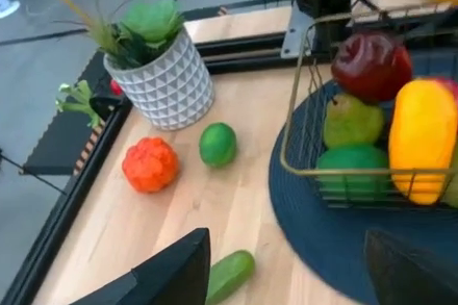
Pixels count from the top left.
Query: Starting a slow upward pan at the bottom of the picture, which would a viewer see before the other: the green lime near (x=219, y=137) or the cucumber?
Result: the cucumber
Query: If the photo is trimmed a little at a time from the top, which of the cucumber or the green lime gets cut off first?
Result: the green lime
